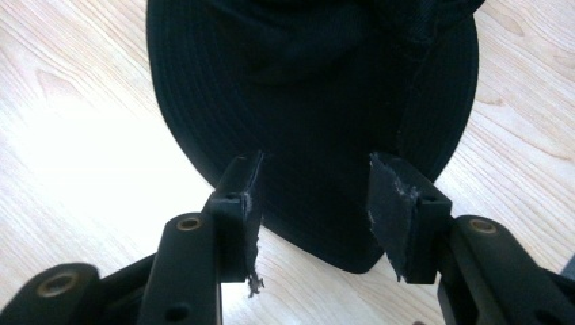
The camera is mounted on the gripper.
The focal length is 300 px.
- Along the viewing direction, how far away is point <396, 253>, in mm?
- Maybe 82 mm.
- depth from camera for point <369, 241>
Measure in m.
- Depth: 0.194 m.
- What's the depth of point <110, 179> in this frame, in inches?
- About 8.2 in.
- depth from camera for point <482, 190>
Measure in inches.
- The depth is 8.6 in.
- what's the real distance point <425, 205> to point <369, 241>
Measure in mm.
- Straight line: 131 mm.
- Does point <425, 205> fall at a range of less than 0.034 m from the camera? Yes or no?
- No
